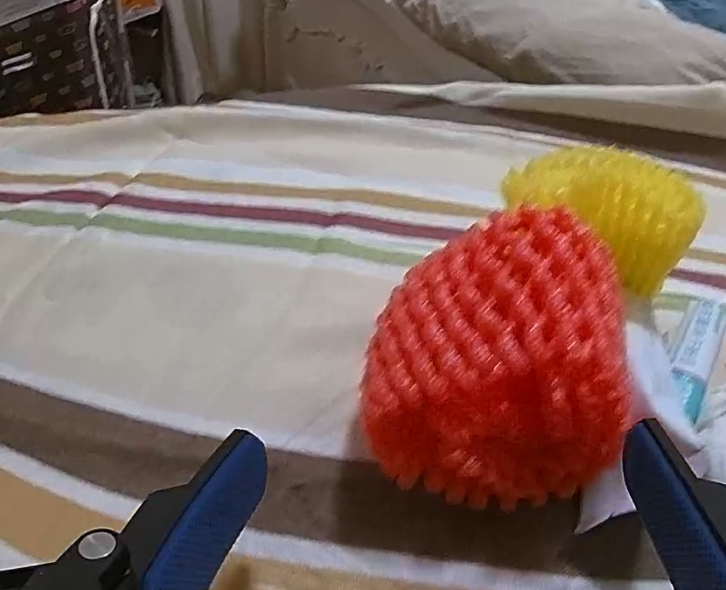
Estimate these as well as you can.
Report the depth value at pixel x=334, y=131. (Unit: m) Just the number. 0.315
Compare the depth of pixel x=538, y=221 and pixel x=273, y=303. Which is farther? pixel x=273, y=303
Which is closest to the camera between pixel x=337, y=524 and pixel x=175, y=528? pixel x=175, y=528
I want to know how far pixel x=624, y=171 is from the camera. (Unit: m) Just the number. 0.159
